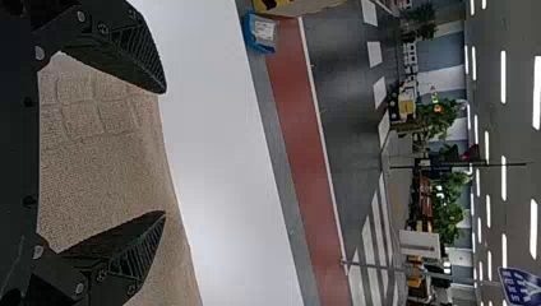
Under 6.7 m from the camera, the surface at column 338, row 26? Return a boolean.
True
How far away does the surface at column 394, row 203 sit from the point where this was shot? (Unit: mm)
About 7380 mm.
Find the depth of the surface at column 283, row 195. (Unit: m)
About 2.233 m.
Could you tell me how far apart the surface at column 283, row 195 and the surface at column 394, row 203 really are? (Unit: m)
About 6.160 m.
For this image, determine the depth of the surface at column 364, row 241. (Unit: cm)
About 450.1 cm.
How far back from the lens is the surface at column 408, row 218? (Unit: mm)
About 9955 mm.
